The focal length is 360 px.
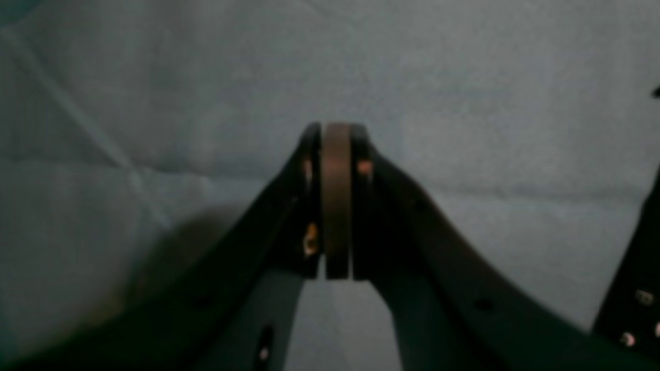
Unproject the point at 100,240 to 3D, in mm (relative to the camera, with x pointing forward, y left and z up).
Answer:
(179, 110, -26)

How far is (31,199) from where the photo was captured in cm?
18.1

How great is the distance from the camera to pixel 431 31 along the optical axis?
0.180 meters

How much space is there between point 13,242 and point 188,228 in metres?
0.085

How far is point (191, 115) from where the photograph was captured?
0.595 ft

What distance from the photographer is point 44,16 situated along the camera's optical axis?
0.611ft

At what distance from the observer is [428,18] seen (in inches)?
7.09

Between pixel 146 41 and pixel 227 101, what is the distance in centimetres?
5.3

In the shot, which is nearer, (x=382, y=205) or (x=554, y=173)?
(x=382, y=205)

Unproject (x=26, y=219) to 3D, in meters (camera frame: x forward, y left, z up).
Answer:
(0.181, 0.147, -0.016)

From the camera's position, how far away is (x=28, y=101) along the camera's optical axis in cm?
18.4

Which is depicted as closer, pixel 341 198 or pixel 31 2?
pixel 341 198

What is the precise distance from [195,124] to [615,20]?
0.726 feet

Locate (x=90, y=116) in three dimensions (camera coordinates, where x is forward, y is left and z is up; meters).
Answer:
(0.183, 0.119, 0.035)

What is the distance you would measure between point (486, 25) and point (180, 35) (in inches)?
6.17

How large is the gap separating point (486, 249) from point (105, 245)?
0.184 meters

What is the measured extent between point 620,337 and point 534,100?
116mm

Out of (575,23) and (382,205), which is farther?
(575,23)

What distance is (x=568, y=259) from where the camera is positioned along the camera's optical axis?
0.561ft

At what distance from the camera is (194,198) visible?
0.179 m

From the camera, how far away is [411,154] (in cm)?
17.6
